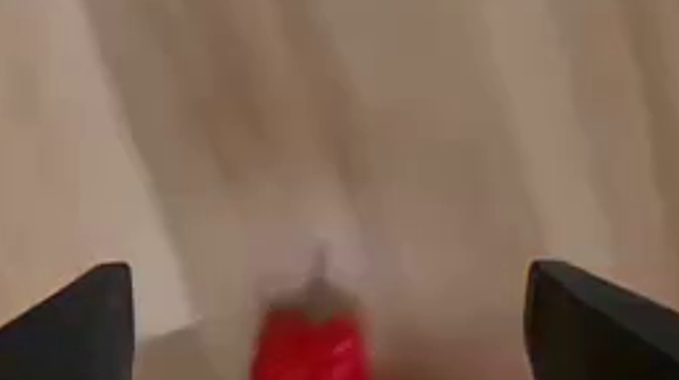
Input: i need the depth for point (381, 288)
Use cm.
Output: 21.4 cm
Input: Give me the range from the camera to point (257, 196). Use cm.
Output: 21.0 cm
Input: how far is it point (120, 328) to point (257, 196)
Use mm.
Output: 118 mm
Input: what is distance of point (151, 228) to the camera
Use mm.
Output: 212 mm
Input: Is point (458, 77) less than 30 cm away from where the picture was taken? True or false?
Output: True
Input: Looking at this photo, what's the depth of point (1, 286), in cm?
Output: 21.5 cm
